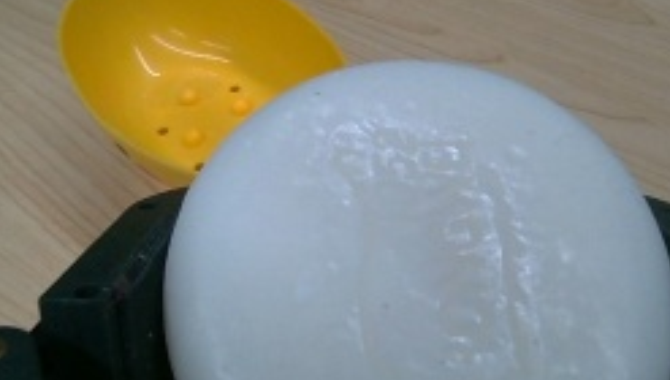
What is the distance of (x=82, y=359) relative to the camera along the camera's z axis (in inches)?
2.66

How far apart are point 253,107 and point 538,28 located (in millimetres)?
143

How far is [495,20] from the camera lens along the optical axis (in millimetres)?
279

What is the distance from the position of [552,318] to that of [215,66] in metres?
0.189

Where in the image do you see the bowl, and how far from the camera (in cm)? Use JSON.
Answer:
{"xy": [185, 58], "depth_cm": 23.1}

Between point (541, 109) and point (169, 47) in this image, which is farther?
point (169, 47)

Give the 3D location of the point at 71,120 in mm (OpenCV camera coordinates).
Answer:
(-113, -30, 257)

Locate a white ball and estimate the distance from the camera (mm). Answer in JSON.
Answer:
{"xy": [421, 302], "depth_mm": 68}

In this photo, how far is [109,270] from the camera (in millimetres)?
72

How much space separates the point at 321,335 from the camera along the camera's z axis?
6.7 centimetres

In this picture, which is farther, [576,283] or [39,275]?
[39,275]

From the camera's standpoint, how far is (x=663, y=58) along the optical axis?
0.258 m

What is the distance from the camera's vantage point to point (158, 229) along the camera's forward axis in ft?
0.274

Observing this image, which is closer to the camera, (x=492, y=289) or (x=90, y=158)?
(x=492, y=289)

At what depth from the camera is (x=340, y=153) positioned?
0.254 ft

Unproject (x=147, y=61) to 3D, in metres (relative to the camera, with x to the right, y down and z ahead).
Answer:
(-0.071, -0.049, 0.228)

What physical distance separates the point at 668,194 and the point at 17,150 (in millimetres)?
259

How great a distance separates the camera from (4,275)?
0.699ft

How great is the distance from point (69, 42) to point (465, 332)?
18.7 cm
